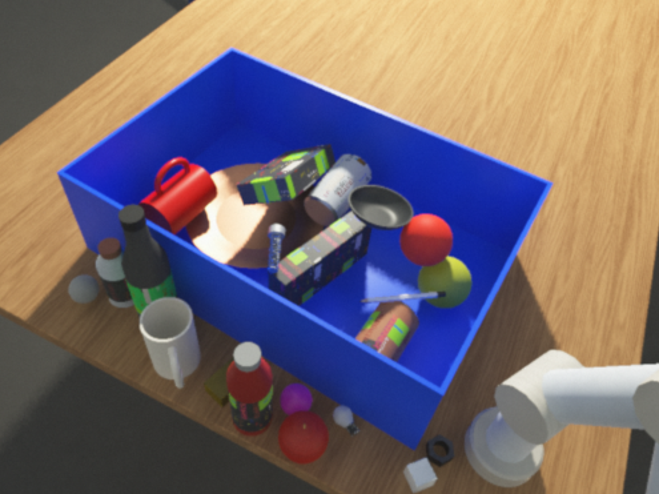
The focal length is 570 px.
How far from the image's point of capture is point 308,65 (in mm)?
1297

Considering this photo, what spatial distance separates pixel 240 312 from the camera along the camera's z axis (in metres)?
0.774

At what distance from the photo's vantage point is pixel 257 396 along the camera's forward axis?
66.8 cm

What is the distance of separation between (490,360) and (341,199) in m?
0.336

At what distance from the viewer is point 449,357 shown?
2.789ft

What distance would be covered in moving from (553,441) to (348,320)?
0.324 metres

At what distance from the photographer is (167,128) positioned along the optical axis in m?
0.961

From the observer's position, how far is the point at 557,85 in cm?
131.2

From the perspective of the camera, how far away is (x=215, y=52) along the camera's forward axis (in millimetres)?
1306

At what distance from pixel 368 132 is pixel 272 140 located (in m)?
0.232

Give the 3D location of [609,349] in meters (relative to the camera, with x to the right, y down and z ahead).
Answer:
(0.423, 0.155, 0.882)

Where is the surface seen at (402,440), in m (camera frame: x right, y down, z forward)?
(0.096, 0.253, 0.761)

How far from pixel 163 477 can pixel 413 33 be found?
1.363 m

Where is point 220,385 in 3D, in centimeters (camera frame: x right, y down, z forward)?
(-14.7, 18.6, 77.3)

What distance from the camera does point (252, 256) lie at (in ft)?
3.042

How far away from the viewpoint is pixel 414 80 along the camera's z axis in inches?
50.71

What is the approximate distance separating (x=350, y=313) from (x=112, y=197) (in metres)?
0.428
